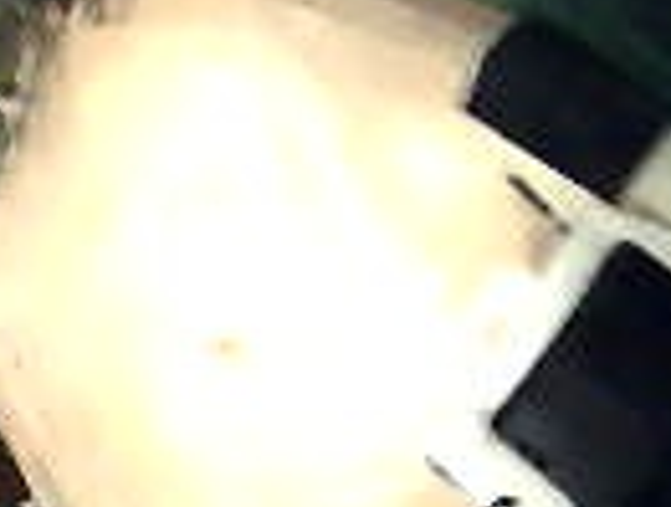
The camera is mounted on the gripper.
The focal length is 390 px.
Prompt: does the camera sit more than 4.9 centimeters from the point at column 320, row 135
Response: Yep.

Prompt: What is the distance between the camera and the point at column 422, row 453? Tell me briefly.
Response: The distance between the lens and the point at column 422, row 453 is 7.7 centimeters.

Prompt: In terms of distance from the camera, does the point at column 458, row 140 exceed the point at column 212, row 320?
Response: Nope.

Prompt: Determine whether the point at column 140, row 115 is positioned at a distance of less than 20 centimeters from the camera.
Response: Yep.

